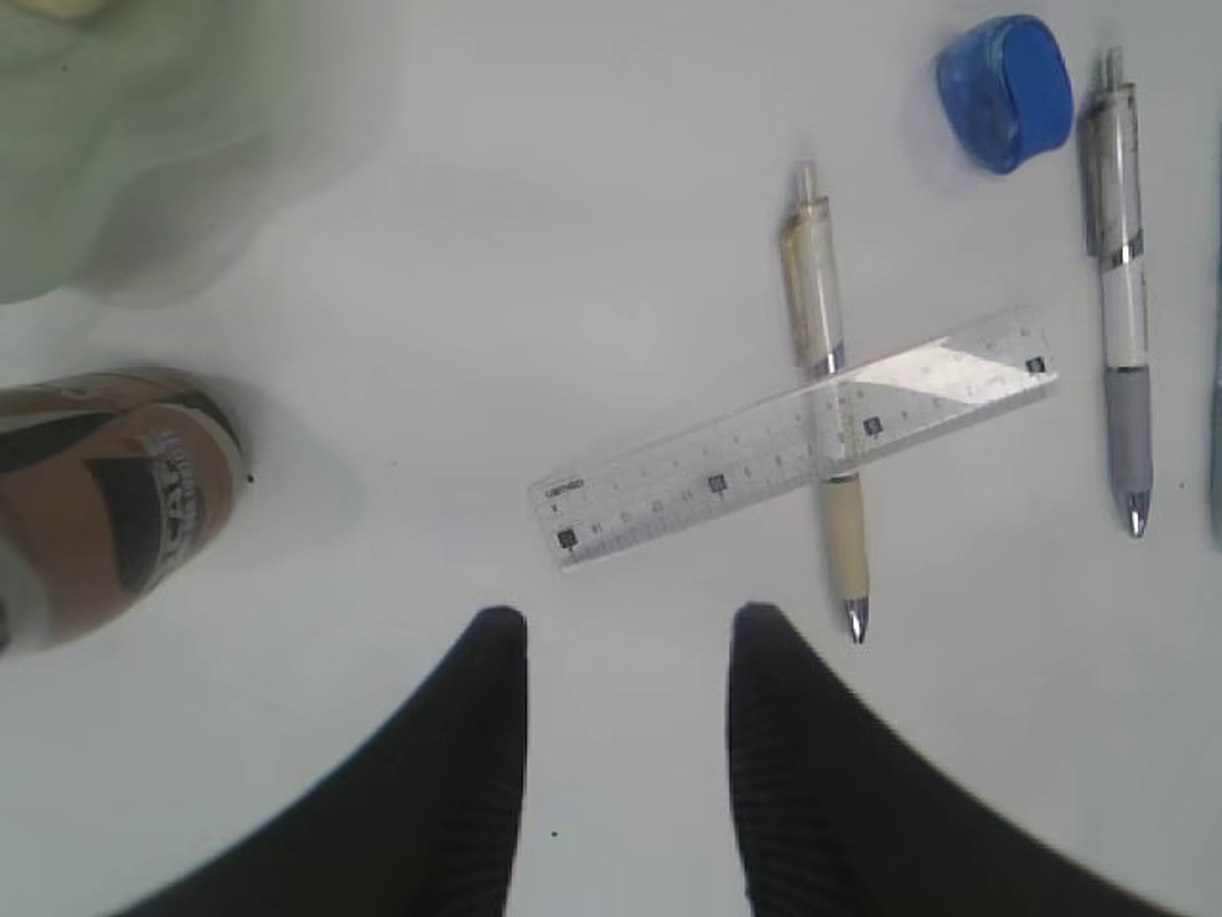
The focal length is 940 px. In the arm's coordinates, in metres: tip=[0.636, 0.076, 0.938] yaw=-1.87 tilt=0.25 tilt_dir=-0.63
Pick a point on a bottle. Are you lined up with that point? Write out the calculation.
Bottle: pixel (121, 463)
Spot straight below the gripper: (577, 453)
Offset right in the image ≈ -0.101 m
Offset up in the image ≈ 0.012 m
Image right, in the arm's axes = (cos(yaw), sin(yaw)) = (cos(-1.87), sin(-1.87)) = (-0.295, -0.956)
Image up, in the arm's axes = (-sin(yaw), cos(yaw)) = (0.956, -0.295)
Move = offset right · image right + offset up · image up = -0.101 · (-0.295, -0.956) + 0.012 · (0.956, -0.295) = (0.041, 0.093) m
New position = tip + move = (0.636, 0.076) + (0.041, 0.093) = (0.677, 0.169) m
Length of the move = √(0.041² + 0.093²) = 0.102 m
Lined up (within 0.02 m)? 0.102 ≥ 0.02, so no
